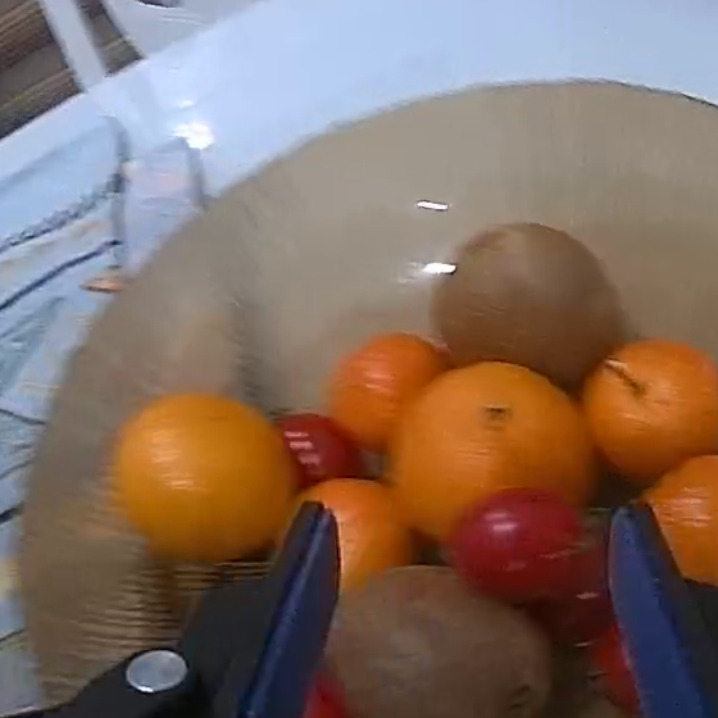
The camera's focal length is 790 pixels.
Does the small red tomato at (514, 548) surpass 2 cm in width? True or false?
True
